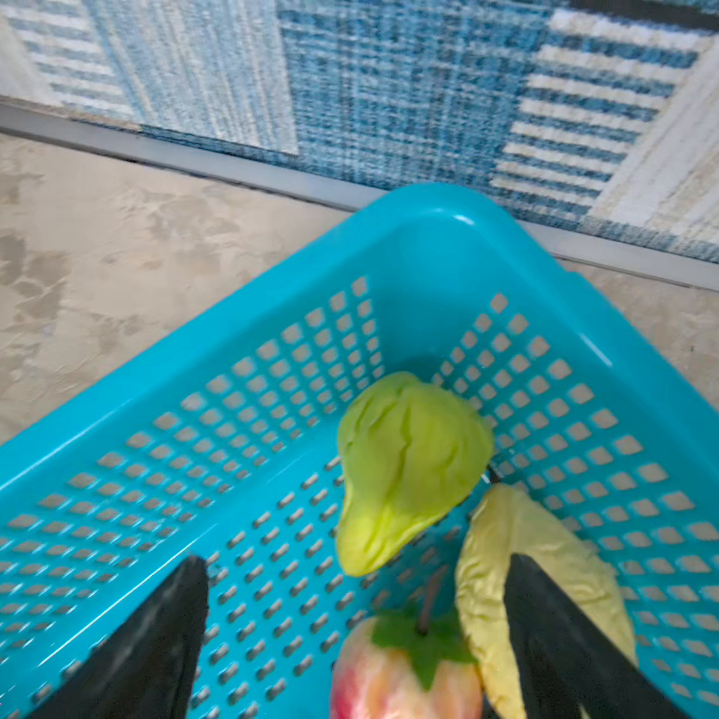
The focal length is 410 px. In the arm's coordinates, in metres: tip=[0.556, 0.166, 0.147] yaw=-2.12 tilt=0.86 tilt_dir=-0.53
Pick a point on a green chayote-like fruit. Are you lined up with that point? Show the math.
Green chayote-like fruit: at (404, 460)
Going straight down, the gripper lands at: (357, 560)
Gap right in the image ≈ 0.019 m
Gap up in the image ≈ 0.035 m
Image right, in the arm's axes = (cos(yaw), sin(yaw)) = (cos(-2.12), sin(-2.12)) = (-0.522, -0.853)
Image up, in the arm's axes = (-sin(yaw), cos(yaw)) = (0.853, -0.522)
Move = gap right * image right + gap up * image up = 0.019 * (-0.522, -0.853) + 0.035 * (0.853, -0.522) = (0.020, -0.034) m
New position = tip + move = (0.556, 0.166) + (0.020, -0.034) = (0.576, 0.132) m
Length of the move = sqrt(0.020^2 + (-0.034)^2) = 0.039 m
Lined up (within 0.02 m)? 0.039 >= 0.02, so no
